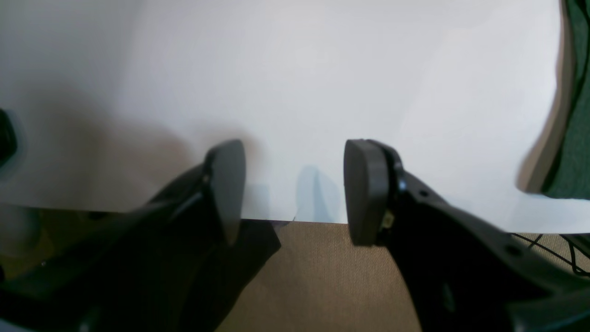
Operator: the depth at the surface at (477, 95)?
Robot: 167 millimeters
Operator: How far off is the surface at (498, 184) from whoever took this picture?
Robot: 173 millimeters
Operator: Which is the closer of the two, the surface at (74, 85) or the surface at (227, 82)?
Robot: The surface at (227, 82)
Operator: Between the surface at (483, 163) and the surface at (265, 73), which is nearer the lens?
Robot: The surface at (483, 163)
